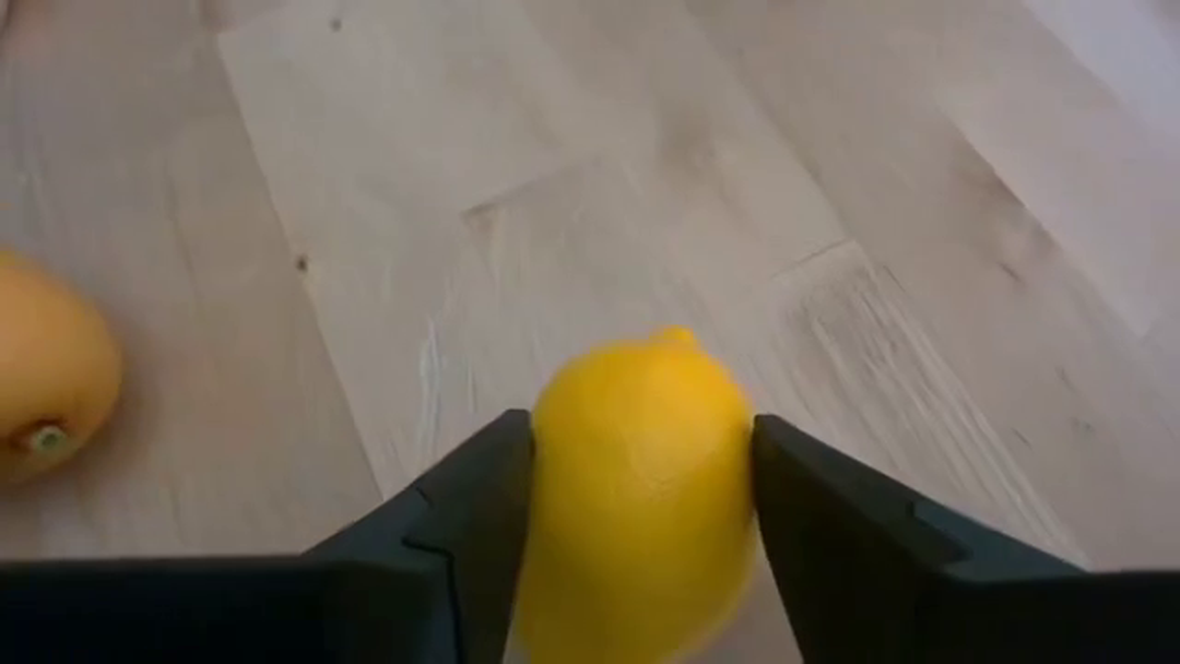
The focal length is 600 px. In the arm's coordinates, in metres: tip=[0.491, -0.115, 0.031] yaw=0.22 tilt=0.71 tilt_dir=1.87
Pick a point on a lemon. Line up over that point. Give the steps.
Lemon: at (642, 497)
Where the gripper would land: (651, 436)
Error right in the image ≈ -0.002 m
Error up in the image ≈ -0.012 m
Image right, in the arm's axes = (cos(yaw), sin(yaw)) = (cos(0.22), sin(0.22)) = (0.976, 0.218)
Image up, in the arm's axes = (-sin(yaw), cos(yaw)) = (-0.218, 0.976)
Move = error right * image right + error up * image up = -0.002 * (0.976, 0.218) + (-0.012) * (-0.218, 0.976) = (0.001, -0.012) m
New position = tip + move = (0.491, -0.115) + (0.001, -0.012) = (0.492, -0.127) m
Length of the move = sqrt(0.001^2 + (-0.012)^2) = 0.012 m
Lined up before moving (within 0.02 m)? 0.012 < 0.02, so yes
